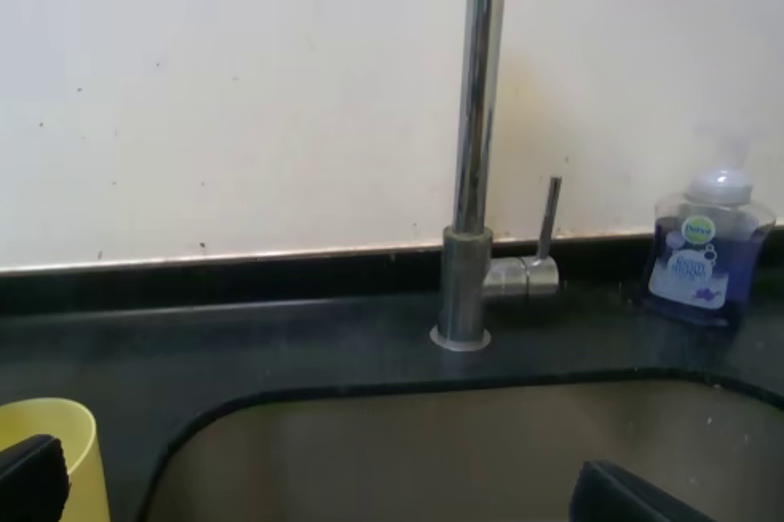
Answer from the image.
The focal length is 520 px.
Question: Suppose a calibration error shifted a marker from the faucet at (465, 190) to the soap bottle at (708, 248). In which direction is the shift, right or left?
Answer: Right.

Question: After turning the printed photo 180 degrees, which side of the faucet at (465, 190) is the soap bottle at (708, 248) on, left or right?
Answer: Left.

